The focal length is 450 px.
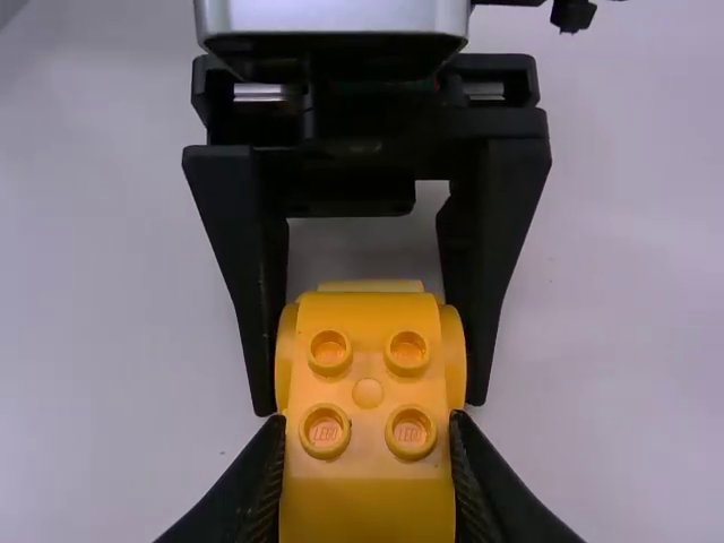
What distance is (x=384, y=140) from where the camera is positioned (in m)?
0.118

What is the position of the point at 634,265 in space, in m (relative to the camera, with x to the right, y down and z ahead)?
(0.111, -0.005, 0.181)

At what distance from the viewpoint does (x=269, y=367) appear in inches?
4.93

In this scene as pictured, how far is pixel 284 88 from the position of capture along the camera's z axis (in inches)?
4.70

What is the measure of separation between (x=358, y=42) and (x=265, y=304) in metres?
0.071

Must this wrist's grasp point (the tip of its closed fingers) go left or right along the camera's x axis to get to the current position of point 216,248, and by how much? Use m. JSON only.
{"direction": "left", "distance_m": 0.040}

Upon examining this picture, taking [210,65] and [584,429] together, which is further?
[584,429]

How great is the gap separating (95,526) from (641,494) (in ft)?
0.528

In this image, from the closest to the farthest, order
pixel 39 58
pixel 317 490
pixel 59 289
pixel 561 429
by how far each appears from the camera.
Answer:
pixel 317 490
pixel 561 429
pixel 59 289
pixel 39 58

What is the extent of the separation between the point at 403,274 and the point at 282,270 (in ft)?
0.176

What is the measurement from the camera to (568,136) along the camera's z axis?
23.0cm

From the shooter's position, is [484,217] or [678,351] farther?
[678,351]

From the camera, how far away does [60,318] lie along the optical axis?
0.166m

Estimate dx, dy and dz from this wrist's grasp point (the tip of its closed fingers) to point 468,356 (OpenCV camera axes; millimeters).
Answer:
(31, -11, 37)

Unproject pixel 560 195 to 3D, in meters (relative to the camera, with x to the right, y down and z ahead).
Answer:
(0.091, -0.038, 0.205)

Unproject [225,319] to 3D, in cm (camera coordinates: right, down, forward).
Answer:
(-5.2, 1.6, 16.6)

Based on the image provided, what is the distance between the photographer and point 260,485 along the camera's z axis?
0.219 feet

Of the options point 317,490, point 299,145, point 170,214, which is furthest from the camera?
point 170,214

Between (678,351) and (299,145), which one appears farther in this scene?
(678,351)

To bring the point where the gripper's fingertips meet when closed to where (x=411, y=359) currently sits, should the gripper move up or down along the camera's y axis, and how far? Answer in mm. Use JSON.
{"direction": "up", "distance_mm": 18}

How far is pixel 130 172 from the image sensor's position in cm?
21.3

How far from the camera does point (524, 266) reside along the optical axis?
181 mm

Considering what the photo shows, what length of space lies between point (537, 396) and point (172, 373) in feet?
0.412

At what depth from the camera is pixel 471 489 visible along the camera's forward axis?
0.067 meters

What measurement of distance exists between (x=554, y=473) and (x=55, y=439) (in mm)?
157

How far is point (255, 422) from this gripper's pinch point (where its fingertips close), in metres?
0.062
